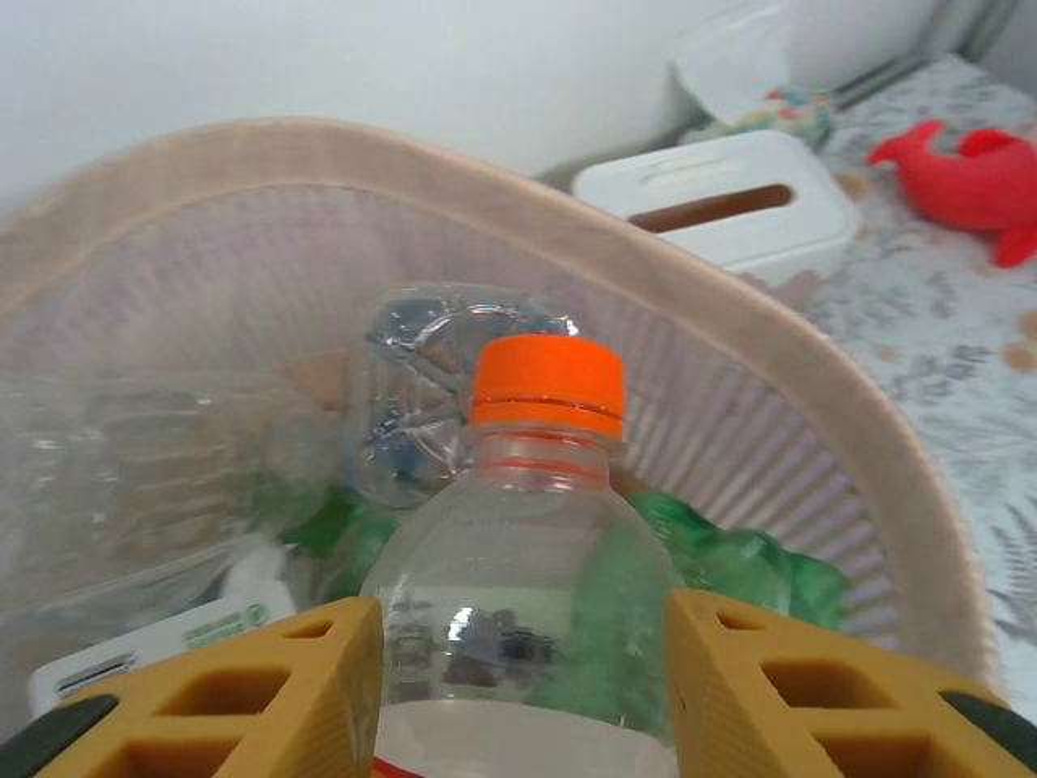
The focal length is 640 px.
Find the bottle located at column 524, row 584 in the camera frame (x right, y down, z forward) and report its coordinates in inches. (0.1, 1.1, 3.6)
